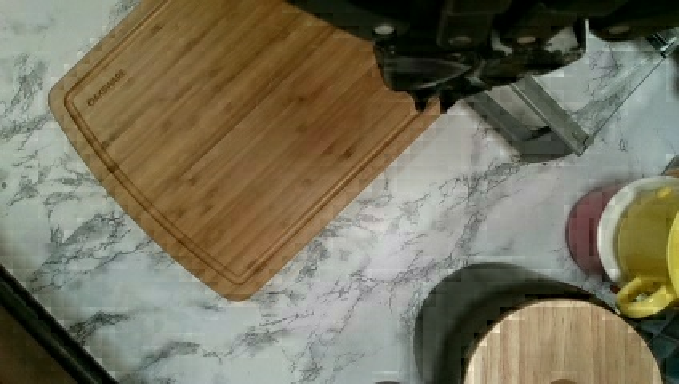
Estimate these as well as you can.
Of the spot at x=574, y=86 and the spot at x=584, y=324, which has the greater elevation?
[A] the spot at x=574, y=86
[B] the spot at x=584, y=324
B

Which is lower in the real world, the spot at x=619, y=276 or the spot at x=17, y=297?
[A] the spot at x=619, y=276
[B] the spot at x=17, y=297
B

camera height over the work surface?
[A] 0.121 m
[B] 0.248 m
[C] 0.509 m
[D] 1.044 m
C

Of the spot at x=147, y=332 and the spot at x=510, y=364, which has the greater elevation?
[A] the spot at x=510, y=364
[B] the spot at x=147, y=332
A

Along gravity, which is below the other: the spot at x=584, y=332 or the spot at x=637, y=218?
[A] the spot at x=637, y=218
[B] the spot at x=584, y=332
A

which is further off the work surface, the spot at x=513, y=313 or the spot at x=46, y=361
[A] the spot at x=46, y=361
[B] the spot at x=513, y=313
B

